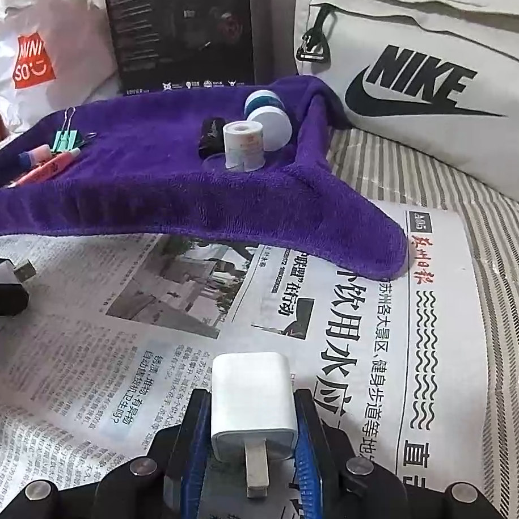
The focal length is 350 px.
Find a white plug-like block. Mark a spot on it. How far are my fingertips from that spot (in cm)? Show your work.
Where the fingertips would meet: at (255, 407), depth ≈ 12.9 cm
White plug-like block: at (252, 408), depth ≈ 10.0 cm
Forward = object depth − fingertip depth = 10.0 − 12.9 = -2.9 cm
Right of the fingertips ≈ -0.1 cm
Down from the fingertips ≈ -0.8 cm
Distance = √(forward² + right² + down²) = √((-2.9)² + (-0.1)² + (-0.8)²) = 3.0 cm
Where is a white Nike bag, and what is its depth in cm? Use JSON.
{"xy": [472, 70], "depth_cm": 17.9}
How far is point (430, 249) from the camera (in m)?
0.17
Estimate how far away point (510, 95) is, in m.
0.17
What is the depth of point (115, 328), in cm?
15.6
